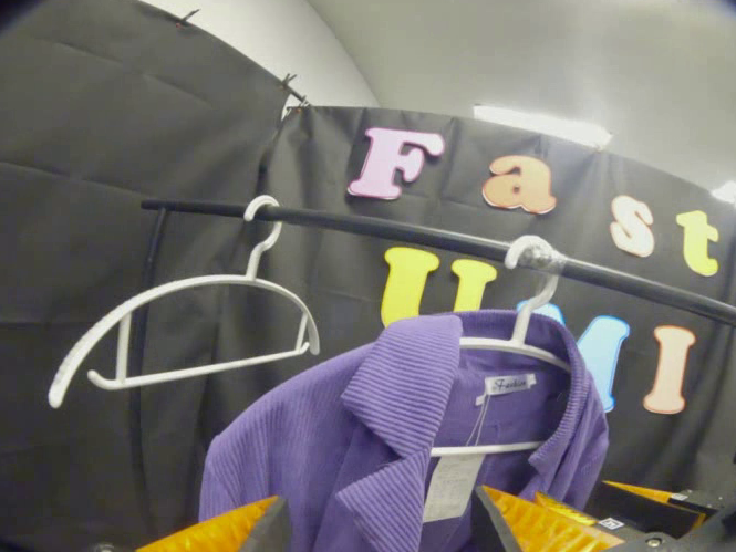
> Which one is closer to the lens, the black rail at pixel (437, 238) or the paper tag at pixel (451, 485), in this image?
paper tag
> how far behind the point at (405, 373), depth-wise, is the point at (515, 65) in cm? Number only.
182.9
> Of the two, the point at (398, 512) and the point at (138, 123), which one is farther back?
point at (138, 123)
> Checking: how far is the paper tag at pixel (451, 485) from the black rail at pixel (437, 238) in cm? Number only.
25.3
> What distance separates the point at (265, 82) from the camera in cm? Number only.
126.0
